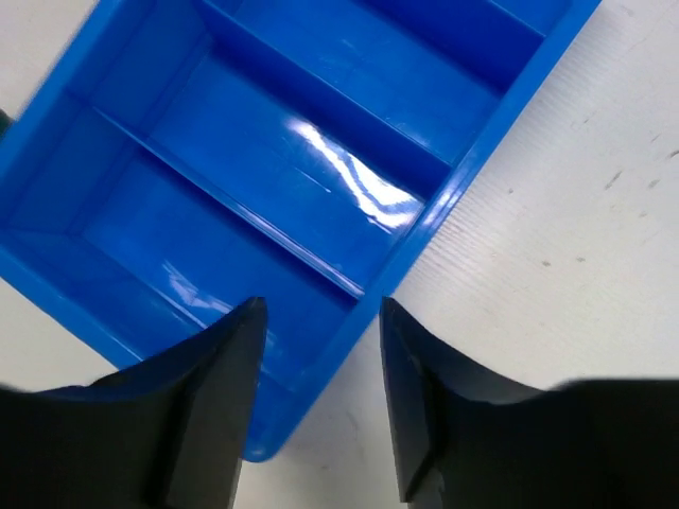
whats closer to the camera the spot at pixel (59, 135) or the spot at pixel (64, 368) -> the spot at pixel (59, 135)
What distance separates the spot at pixel (419, 128) from the camera? -> 26.7 cm
As seen in the photo, which lies farther from the camera: the spot at pixel (369, 438) or the spot at pixel (511, 117)? -> the spot at pixel (369, 438)
Let me know the depth of the spot at pixel (77, 348). -> 28.4 cm
How much distance separates the camera from the spot at pixel (373, 304)? -> 18.9 cm
